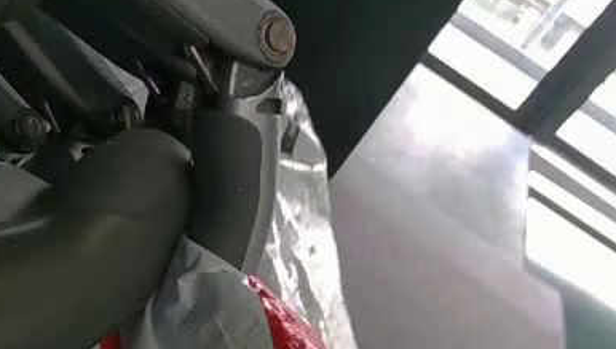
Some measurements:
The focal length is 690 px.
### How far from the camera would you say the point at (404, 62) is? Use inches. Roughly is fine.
Around 13 in

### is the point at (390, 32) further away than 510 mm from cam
Nope

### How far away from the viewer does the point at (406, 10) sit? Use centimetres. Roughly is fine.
Around 33 cm

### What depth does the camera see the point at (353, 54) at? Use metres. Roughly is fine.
Around 0.34 m

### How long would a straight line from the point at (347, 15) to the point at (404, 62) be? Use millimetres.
Around 36 mm

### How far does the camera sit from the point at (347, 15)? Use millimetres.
Around 335 mm

